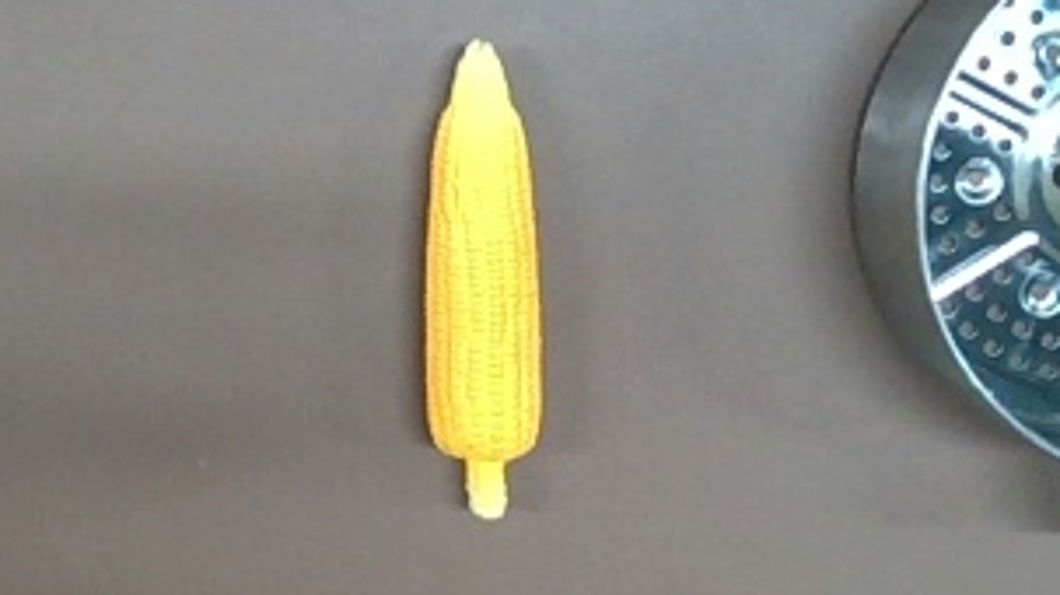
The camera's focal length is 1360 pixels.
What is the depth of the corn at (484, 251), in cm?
60.1
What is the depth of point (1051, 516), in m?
0.62
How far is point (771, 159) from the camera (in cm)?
59.4
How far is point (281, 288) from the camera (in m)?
0.62
